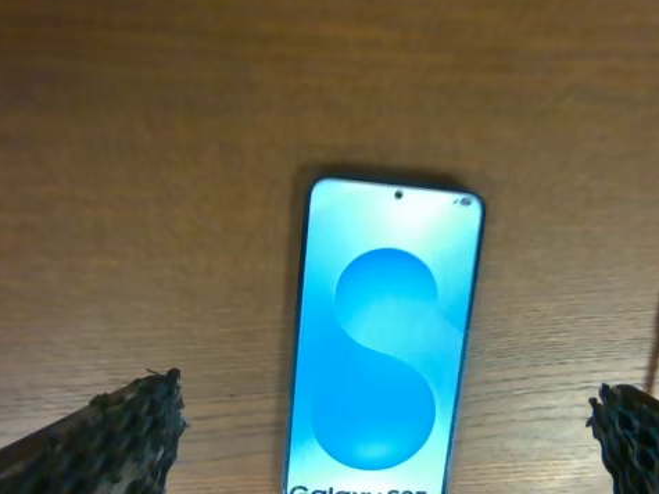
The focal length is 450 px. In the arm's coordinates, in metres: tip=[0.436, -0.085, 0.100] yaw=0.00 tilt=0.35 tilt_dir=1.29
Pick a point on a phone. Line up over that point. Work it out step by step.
Phone: pixel (391, 235)
Going straight down, the gripper lands at: (372, 295)
Offset right in the image ≈ 0.008 m
Offset up in the image ≈ 0.026 m
Image right, in the arm's axes = (cos(yaw), sin(yaw)) = (cos(0.00), sin(0.00)) = (1.000, 0.000)
Image up, in the arm's axes = (-sin(yaw), cos(yaw)) = (0.000, 1.000)
Move = offset right × image right + offset up × image up = 0.008 × (1.000, 0.000) + 0.026 × (0.000, 1.000) = (0.008, 0.026) m
Target = tip + move = (0.436, -0.085) + (0.008, 0.026) = (0.444, -0.059) m
Length of the move = √(0.008² + 0.026²) = 0.027 m
Lined up before moving (within 0.02 m)? 0.027 ≥ 0.02, so no
